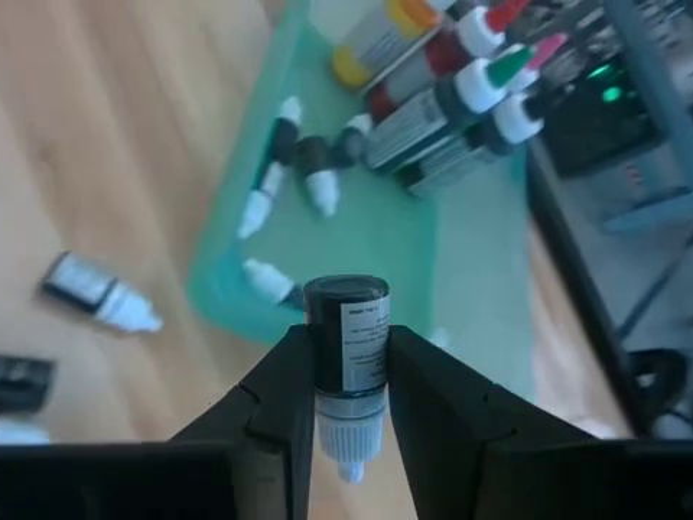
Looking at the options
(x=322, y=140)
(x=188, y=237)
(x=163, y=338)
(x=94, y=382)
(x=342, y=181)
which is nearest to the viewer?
(x=94, y=382)

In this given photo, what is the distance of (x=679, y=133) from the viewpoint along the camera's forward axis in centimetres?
255.7

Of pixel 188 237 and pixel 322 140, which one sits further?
pixel 322 140

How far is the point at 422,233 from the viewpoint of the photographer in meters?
0.35

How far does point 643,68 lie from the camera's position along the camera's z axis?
2.39 meters

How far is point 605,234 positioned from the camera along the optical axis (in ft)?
9.21

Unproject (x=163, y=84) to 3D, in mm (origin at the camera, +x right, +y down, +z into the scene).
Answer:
(-99, -96, 246)

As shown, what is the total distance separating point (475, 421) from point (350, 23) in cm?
33.0

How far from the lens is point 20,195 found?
185 millimetres

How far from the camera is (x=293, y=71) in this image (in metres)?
0.32

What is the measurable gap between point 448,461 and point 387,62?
0.30 meters

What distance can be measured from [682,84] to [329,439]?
3364mm

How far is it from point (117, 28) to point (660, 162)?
3.25m

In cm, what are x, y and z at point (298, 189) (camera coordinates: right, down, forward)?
(-3.0, -4.2, 28.4)

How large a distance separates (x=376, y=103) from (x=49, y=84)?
0.21 meters

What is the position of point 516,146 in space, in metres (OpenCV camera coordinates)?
(0.105, -0.071, 0.302)

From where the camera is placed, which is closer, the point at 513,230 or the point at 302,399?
the point at 302,399

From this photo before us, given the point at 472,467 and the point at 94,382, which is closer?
the point at 472,467

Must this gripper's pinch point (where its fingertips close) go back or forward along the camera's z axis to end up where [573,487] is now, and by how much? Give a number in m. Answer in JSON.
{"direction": "back", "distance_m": 0.065}

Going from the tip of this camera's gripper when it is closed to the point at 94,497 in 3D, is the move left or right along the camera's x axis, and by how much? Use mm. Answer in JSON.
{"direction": "left", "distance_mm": 20}

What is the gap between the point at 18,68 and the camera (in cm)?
19.9

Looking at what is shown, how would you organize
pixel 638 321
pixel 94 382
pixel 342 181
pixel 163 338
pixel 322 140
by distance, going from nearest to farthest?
pixel 94 382
pixel 163 338
pixel 322 140
pixel 342 181
pixel 638 321

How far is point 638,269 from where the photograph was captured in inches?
115.83

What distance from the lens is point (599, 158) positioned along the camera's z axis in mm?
2584

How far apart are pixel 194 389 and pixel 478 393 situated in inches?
6.57

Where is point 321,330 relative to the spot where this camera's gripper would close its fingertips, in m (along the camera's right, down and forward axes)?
(-0.006, -0.004, -0.009)

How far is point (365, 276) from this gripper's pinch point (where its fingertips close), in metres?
0.02
